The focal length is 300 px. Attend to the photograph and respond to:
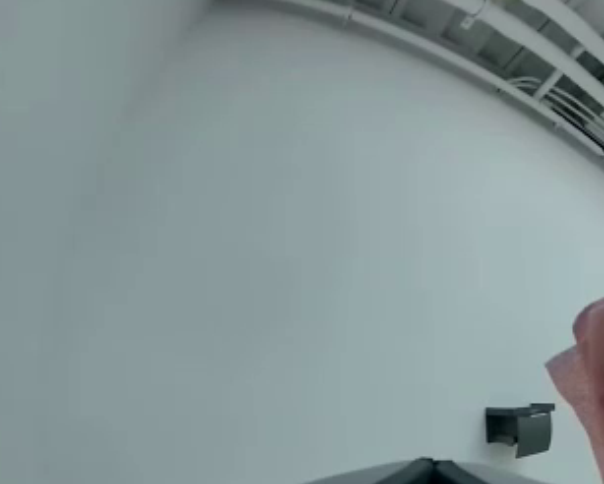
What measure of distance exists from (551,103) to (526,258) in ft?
3.528

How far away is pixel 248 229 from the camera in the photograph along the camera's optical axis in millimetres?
744

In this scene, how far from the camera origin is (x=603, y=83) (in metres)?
1.042

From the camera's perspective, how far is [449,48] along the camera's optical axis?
4.558 ft

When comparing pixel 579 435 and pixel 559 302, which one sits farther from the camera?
pixel 559 302

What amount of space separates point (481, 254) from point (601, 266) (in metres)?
0.750

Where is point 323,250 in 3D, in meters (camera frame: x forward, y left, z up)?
(0.739, -0.050, -0.020)

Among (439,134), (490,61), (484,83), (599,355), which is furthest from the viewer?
(490,61)

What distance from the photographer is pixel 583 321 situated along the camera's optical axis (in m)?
0.134

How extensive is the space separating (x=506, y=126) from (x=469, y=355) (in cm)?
109.7

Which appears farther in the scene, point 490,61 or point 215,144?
point 490,61

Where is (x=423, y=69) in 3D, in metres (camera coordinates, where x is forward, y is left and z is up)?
(1.198, -0.456, 0.775)

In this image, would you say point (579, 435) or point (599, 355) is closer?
point (599, 355)

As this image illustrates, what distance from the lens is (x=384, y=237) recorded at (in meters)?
0.777

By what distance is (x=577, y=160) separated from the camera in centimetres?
119.1

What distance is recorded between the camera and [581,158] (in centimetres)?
121.4

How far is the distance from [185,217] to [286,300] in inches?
11.93

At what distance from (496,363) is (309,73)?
110.8 centimetres

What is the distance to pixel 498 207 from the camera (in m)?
0.898

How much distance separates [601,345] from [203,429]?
0.651 metres

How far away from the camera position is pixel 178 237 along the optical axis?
0.718m

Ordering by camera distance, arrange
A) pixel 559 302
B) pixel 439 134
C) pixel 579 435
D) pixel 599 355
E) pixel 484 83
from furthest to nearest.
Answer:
pixel 484 83, pixel 439 134, pixel 559 302, pixel 579 435, pixel 599 355

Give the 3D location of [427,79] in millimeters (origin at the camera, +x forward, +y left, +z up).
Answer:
(1168, -465, 714)
